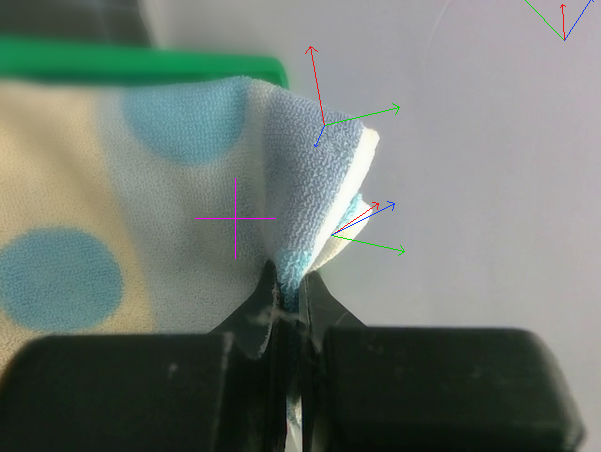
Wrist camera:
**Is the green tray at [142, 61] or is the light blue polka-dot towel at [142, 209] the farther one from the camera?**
The green tray

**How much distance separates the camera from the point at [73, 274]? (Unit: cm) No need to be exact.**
~15 centimeters

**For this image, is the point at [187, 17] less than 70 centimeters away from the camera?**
Yes

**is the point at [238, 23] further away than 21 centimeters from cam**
Yes

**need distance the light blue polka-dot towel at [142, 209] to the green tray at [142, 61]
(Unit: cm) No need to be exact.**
~8 centimeters

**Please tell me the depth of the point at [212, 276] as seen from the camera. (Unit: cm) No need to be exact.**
~15 centimeters

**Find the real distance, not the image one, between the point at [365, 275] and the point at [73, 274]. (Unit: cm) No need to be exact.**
~27 centimeters

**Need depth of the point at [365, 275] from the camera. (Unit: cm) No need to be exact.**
~37 centimeters

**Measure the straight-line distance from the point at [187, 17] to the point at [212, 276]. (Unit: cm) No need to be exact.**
~25 centimeters

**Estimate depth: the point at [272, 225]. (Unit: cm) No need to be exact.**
~13 centimeters

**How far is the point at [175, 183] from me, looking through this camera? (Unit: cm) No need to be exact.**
~14 centimeters

